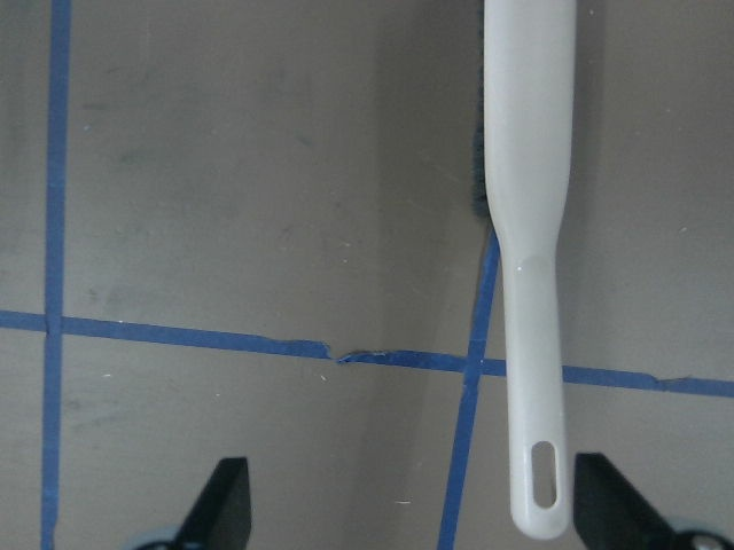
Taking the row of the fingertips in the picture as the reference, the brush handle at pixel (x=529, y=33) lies above it.
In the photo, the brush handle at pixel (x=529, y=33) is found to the right of the gripper.
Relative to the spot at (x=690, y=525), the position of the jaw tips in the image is higher.
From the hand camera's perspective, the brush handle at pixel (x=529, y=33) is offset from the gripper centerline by 155 mm up.
